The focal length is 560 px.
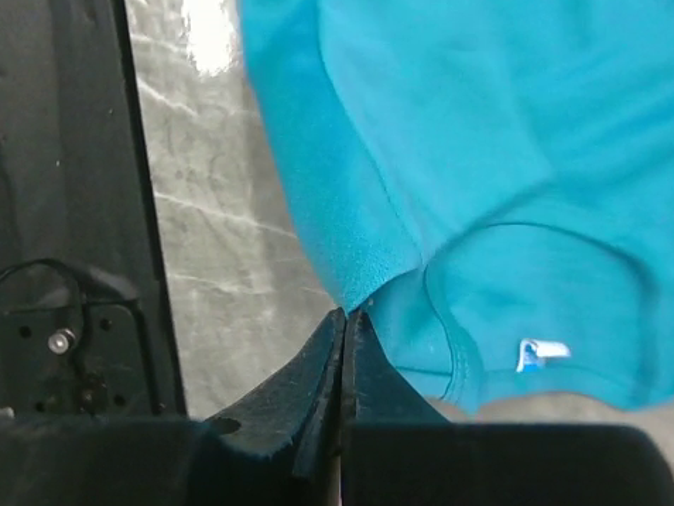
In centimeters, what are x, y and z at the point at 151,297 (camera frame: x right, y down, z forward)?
(-9.4, 2.3, 28.7)

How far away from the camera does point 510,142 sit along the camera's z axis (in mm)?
263

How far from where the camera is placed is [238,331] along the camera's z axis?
0.290m

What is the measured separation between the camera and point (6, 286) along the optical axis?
0.285 m

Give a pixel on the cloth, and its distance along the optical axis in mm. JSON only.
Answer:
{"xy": [498, 103], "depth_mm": 261}

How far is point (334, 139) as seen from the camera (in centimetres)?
23.3

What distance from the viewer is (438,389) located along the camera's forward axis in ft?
0.911

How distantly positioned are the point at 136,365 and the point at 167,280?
0.045 metres

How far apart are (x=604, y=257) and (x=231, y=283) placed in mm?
190

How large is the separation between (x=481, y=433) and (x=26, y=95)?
0.295 metres

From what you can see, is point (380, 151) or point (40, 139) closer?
point (380, 151)

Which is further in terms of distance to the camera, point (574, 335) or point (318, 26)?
point (574, 335)

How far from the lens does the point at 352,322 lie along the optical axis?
0.133 metres

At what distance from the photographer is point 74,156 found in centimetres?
27.4

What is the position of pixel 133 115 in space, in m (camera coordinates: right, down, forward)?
(-0.097, -0.066, 0.271)

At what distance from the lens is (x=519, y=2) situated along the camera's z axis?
25.4 cm

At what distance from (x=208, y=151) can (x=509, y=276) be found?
161 millimetres
